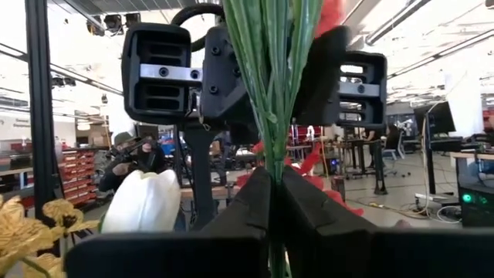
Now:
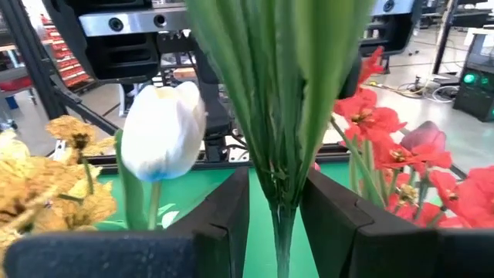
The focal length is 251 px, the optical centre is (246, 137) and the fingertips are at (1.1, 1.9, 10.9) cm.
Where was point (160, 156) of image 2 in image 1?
[136, 219]
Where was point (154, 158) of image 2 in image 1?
[131, 220]
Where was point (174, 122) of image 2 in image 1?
[149, 194]
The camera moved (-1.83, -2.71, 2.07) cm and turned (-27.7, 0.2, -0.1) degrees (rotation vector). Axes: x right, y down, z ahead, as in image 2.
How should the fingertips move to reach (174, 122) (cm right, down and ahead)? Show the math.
Match in image 1: (149, 194)
Lens distortion: small
Corrected for the turn = (149, 194) rotated by (27.7, -0.2, 0.1) degrees = (147, 70)
Parallax in y = 70 − 122 = -52 px
Pixels from centre = 70 − 137 = -67 px
Depth = (focal length × move down − pixels from centre × move ahead) / parallax = (251 × (-2.71) − (-67) × 2.07) / (-52) = (-680.21 − (-138.69)) / (-52) = -541.52 / (-52) = 10.4 cm
Right of the camera = (x − centre x) × depth / focal length = (174 − 246) × 10.4 / 251 = -3.0 cm
Down from the camera = (y − centre y) × depth / focal length = (122 − 137) × 10.4 / 251 = -0.6 cm
Offset = (right, down, depth) − fingertips = (-3.0, -0.6, 10.4) − (1.1, 1.9, 10.9) = (-4.1, -2.5, -0.5) cm
Would the fingertips close on that exact spot? no
